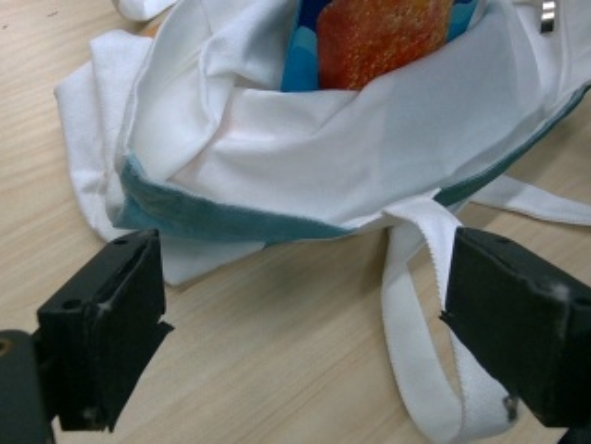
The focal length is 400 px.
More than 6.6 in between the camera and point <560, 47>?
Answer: Yes.
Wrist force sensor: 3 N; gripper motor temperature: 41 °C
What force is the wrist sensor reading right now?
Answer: The wrist force sensor reads 3 N.
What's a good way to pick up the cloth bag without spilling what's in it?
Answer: Keep its opening facing up and lift it gently, so the package inside doesn't slide out.
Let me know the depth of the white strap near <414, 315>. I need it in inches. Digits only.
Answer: 7.5
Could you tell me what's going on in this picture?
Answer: A robot gripper with two black fingers is positioned over a white cloth bag with teal trim, which lies open on a light wooden surface with a colorful package inside.
